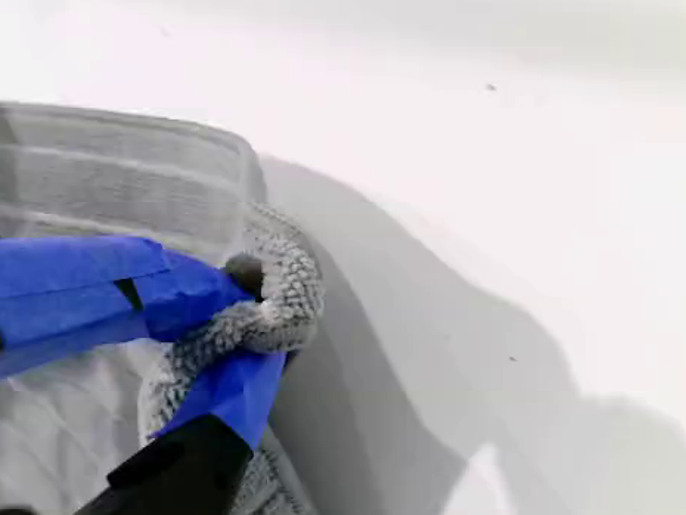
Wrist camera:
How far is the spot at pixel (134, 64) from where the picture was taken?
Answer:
0.227 m.
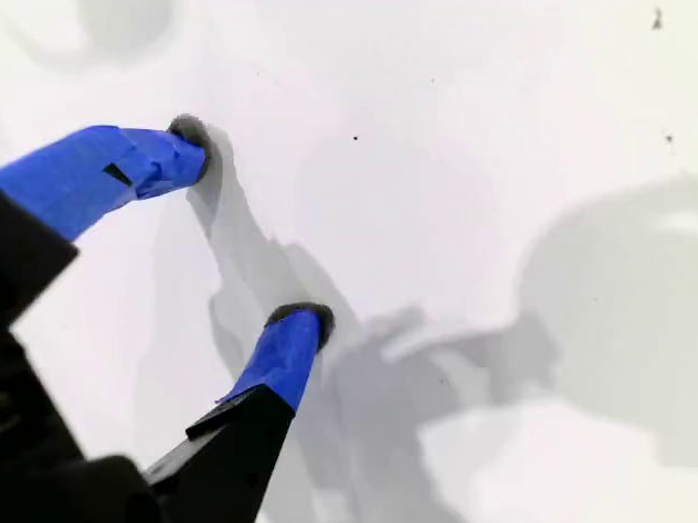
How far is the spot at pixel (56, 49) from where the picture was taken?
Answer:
0.152 m.
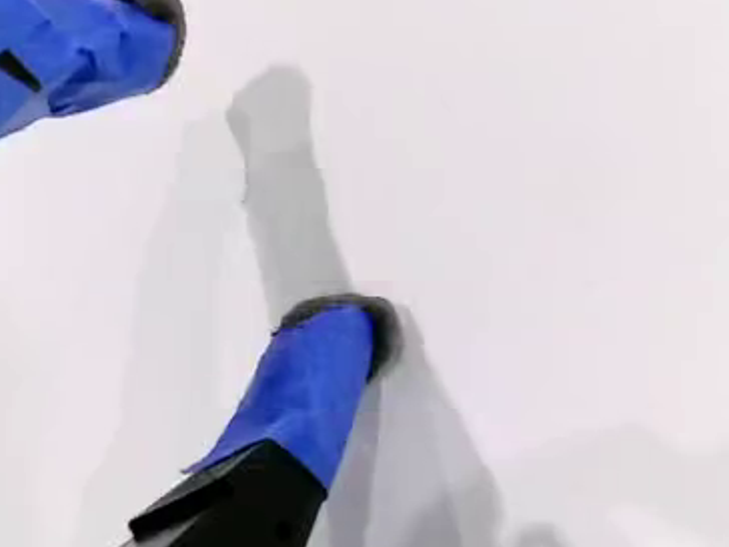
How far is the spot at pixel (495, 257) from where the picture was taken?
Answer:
0.121 m.
